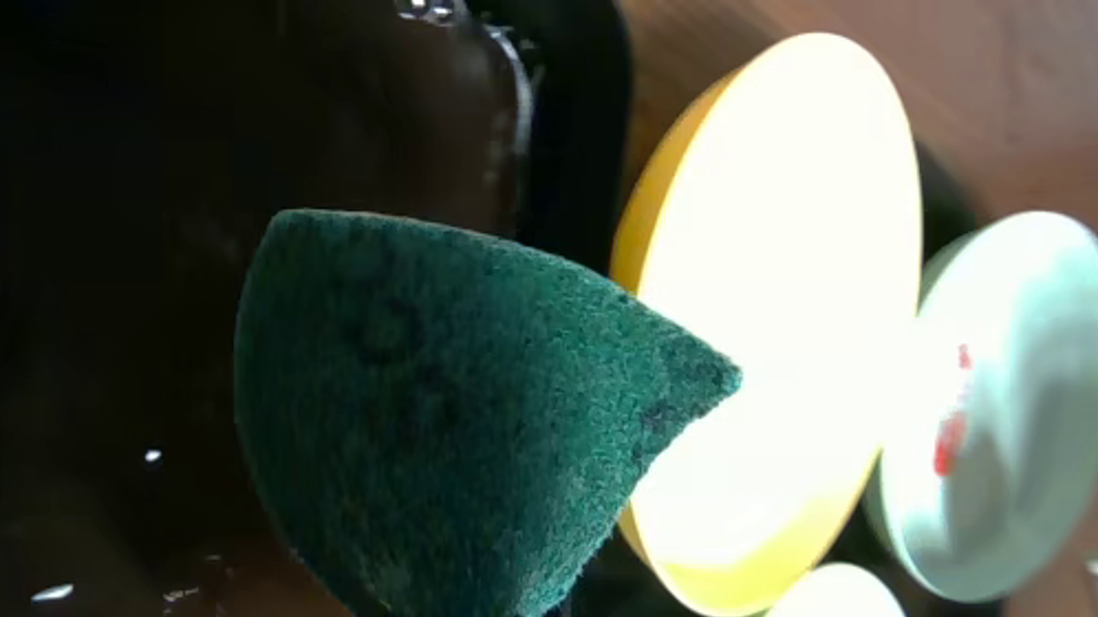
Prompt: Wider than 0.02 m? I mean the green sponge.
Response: yes

